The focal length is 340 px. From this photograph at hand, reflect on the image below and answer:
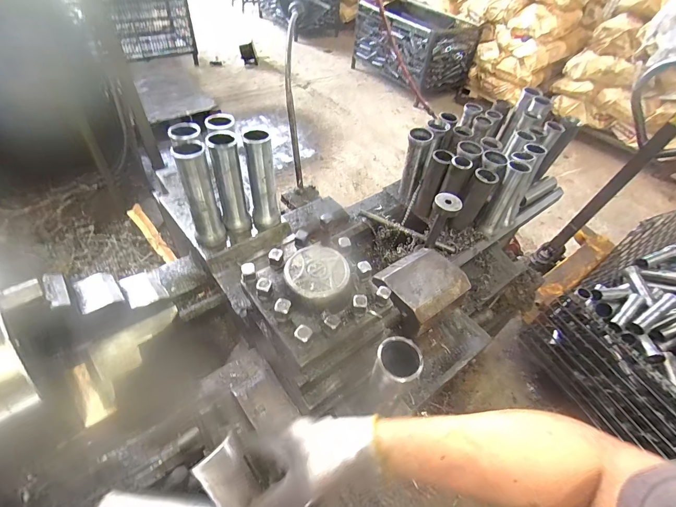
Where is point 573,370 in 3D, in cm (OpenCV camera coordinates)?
(88.2, 43.6, 126.6)

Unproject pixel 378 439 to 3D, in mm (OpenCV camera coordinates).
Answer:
(38, 174, 316)

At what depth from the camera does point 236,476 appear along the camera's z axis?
1.070ft

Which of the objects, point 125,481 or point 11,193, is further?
point 11,193

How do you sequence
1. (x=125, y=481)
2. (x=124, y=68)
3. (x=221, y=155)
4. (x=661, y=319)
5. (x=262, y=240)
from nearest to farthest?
(x=125, y=481)
(x=221, y=155)
(x=262, y=240)
(x=661, y=319)
(x=124, y=68)

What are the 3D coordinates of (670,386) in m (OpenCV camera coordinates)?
(1.023, 0.410, 1.040)

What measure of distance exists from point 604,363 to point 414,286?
1049mm

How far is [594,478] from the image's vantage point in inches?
11.02

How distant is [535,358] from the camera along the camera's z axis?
4.685ft

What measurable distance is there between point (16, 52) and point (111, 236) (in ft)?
3.412

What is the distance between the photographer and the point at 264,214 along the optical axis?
68.2 cm

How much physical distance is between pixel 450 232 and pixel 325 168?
5.551 feet

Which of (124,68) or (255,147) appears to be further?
(124,68)

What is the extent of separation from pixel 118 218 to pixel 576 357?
2.173 meters

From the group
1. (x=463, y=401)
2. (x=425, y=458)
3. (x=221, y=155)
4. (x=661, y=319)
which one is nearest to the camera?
(x=425, y=458)

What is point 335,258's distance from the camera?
0.439 meters

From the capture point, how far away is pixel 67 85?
183.6 centimetres

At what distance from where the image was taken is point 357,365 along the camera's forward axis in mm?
501

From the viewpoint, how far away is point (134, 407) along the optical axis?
0.595 meters

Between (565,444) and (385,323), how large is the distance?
30.0cm

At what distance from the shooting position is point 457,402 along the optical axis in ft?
4.478

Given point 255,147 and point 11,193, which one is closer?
point 255,147

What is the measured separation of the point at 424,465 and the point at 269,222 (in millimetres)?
512
